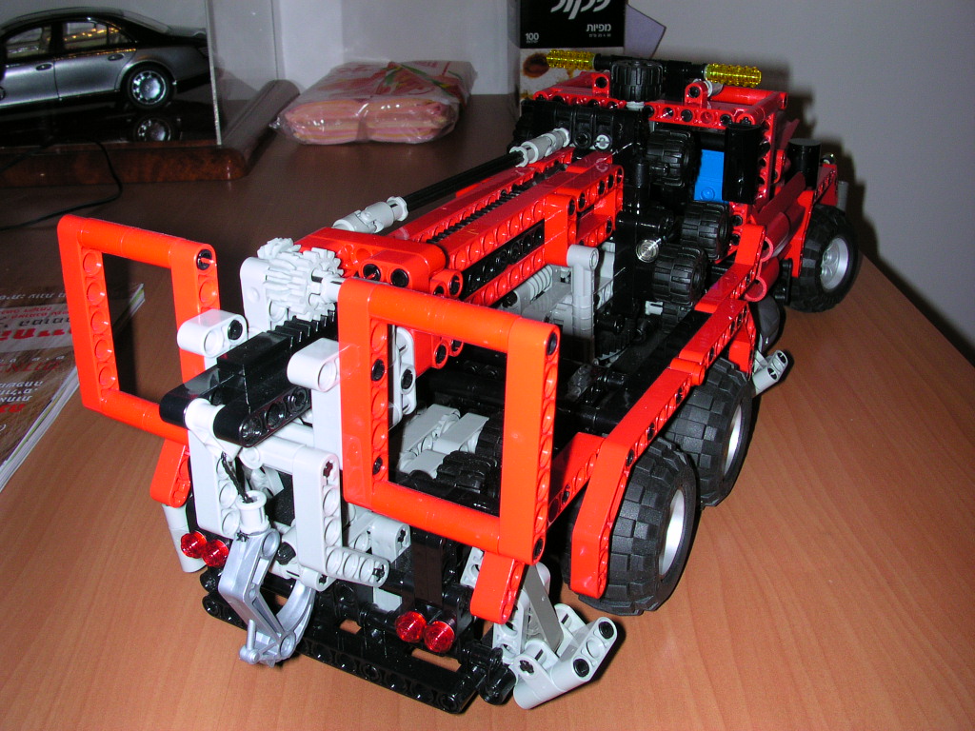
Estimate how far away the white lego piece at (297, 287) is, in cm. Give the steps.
Opposite edges: (240, 280), (342, 280)
Actual span ≈ 2.5 cm
Apparent span = 342 - 240 = 102 px
Focal length ≈ 1040 px
Depth = focal length × actual span / apparent span = 1040 × 2.5 / 102 = 25.5 cm
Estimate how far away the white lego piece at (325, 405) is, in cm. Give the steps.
Opposite edges: (336, 341), (340, 463)
Actual span ≈ 2.8 cm
Apparent span = √((340 - 336)² + (463 - 341)²) = 122 px
Depth = focal length × actual span / apparent span = 1040 × 2.8 / 122 = 23.9 cm
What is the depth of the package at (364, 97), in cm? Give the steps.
Opposite edges: (290, 103), (466, 103)
Actual span ≈ 16.8 cm
Apparent span = 466 - 290 = 176 px
Depth = focal length × actual span / apparent span = 1040 × 16.8 / 176 = 99.3 cm
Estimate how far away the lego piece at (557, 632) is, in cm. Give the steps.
Opposite edges: (602, 617), (526, 709)
Actual span ≈ 3.0 cm
Apparent span = √((602 - 526)² + (709 - 617)²) = 119 px
Depth = focal length × actual span / apparent span = 1040 × 3.0 / 119 = 26.2 cm
